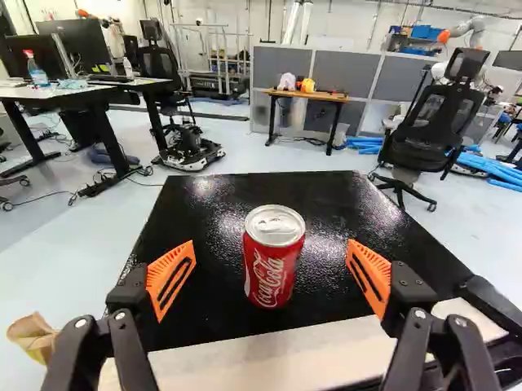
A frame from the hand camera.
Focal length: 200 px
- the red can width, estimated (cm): 4.7
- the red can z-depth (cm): 17.1
